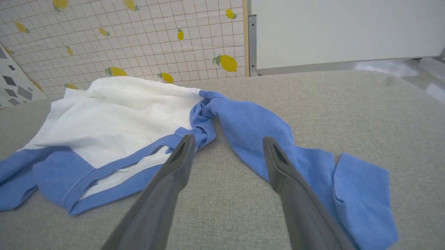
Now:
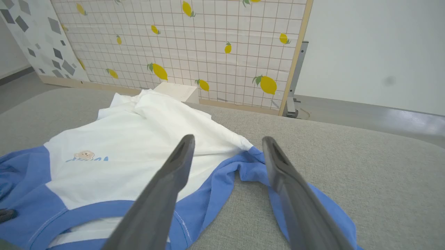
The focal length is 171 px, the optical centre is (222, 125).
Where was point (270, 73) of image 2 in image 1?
[227, 51]
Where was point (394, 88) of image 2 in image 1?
[342, 42]
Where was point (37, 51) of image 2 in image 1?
out of view
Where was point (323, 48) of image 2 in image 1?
[270, 18]
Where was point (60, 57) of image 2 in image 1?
[13, 84]
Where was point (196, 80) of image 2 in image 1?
[158, 75]
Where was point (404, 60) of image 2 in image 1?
[344, 14]
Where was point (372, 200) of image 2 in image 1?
[310, 113]
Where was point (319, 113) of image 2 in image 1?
hidden
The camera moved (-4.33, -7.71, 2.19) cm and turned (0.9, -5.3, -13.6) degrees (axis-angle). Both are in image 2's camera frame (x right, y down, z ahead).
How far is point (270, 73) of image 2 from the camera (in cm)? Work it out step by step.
In image 1: (227, 51)
Lens distortion: small
Corrected for the turn = (227, 51) rotated by (-0.9, 5.3, 13.6) degrees = (260, 58)
Shift in y = 58 - 73 = -15 px
Pixels from centre = 58 - 125 = -67 px
Depth = (focal length × move down - pixels from centre × move ahead) / shift = (171 × (-7.71) - (-67) × 2.19) / (-15) = (-1318.41 - (-146.73)) / (-15) = -1171.68 / (-15) = 78.1 cm
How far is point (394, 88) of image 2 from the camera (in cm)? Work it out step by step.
In image 1: (342, 42)
Lens distortion: too large to triangulate
Estimated depth ≈ 83.5 cm
